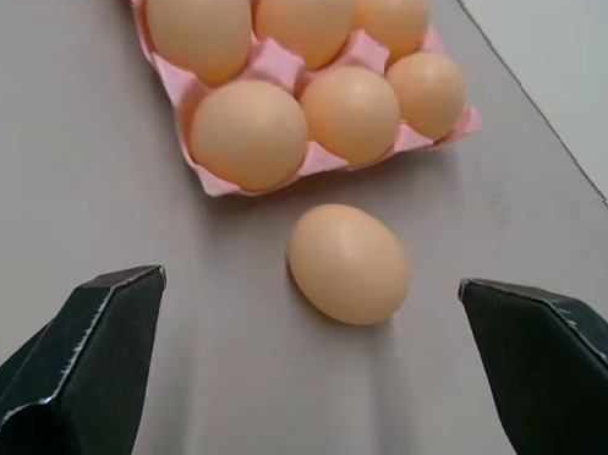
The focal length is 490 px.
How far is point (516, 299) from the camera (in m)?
0.082
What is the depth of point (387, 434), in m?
0.166
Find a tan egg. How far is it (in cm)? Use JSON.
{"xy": [350, 103], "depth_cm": 17.9}
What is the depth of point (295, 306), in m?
0.176
